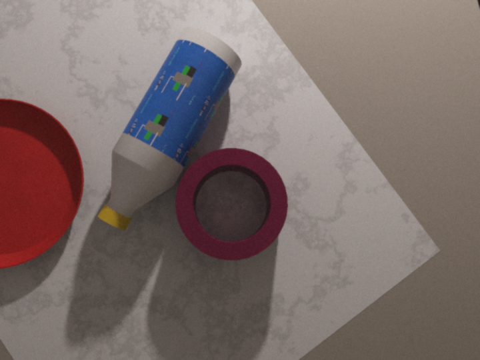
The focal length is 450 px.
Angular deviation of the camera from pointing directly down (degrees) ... 7
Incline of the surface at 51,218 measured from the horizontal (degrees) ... 0
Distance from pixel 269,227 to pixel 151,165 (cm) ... 13
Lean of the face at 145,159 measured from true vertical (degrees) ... 82
